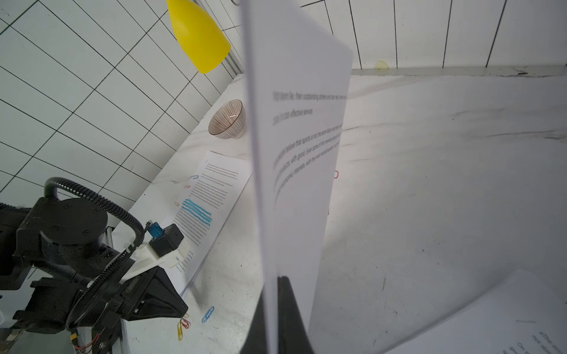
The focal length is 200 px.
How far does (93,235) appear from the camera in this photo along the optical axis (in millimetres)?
232

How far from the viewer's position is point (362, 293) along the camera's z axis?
24.6 centimetres

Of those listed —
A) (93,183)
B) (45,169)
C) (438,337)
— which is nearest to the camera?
(438,337)

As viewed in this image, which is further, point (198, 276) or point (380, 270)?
point (198, 276)

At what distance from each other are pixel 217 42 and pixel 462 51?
0.419 metres

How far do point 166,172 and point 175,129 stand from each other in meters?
0.173

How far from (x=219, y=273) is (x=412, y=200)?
0.334 m

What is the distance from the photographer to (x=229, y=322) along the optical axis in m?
0.312

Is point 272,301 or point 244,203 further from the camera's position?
point 244,203

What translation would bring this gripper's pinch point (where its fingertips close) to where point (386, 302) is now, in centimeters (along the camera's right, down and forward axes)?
(12.9, 8.6, 13.5)

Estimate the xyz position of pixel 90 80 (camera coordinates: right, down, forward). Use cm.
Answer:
(-52.3, -25.4, 56.2)

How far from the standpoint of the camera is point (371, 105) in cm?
38.0

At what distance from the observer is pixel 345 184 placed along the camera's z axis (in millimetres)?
328

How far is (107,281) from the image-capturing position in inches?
10.24

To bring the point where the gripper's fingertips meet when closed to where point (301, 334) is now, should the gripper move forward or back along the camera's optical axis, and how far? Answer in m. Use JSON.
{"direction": "back", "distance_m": 0.033}

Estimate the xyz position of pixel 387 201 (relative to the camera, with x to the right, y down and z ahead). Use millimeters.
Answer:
(161, 33, 283)

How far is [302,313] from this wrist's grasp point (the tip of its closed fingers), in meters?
0.050

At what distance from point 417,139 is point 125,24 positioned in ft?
2.603

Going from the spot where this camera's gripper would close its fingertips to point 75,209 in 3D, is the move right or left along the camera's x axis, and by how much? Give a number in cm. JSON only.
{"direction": "left", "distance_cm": 23.7}

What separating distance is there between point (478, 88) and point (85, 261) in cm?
59.1

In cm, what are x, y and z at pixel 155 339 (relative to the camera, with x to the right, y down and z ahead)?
(-22.0, 28.0, 36.6)

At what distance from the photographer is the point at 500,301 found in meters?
0.190

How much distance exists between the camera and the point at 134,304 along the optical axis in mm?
263

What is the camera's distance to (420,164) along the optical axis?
28.6 cm

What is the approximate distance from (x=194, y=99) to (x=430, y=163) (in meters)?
0.760

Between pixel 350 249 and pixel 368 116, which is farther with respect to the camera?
pixel 368 116

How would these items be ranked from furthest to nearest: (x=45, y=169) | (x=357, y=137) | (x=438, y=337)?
(x=45, y=169) → (x=357, y=137) → (x=438, y=337)
